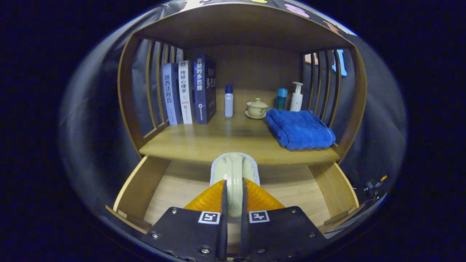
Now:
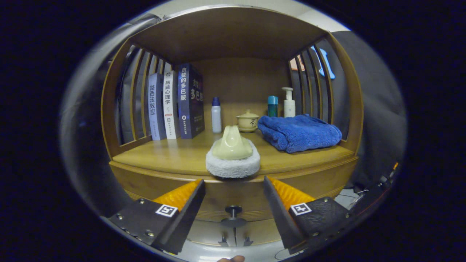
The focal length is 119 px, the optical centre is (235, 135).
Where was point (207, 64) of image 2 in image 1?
[220, 50]
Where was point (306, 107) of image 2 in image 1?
[312, 99]
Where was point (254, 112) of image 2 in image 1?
[264, 100]
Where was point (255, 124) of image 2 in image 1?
[263, 113]
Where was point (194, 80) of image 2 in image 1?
[209, 69]
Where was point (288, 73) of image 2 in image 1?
[301, 64]
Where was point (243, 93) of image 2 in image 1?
[255, 81]
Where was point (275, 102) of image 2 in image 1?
[284, 94]
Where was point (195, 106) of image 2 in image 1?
[210, 93]
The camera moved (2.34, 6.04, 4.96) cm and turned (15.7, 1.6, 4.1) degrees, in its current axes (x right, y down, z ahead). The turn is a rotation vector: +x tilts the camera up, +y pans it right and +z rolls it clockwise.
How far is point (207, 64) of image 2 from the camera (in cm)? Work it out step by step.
Same point in image 1: (220, 50)
Lens distortion: too large to triangulate
Depth: about 42.0 cm
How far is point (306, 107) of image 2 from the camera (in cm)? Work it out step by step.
Same point in image 1: (312, 99)
Lens distortion: too large to triangulate
Depth: about 36.1 cm
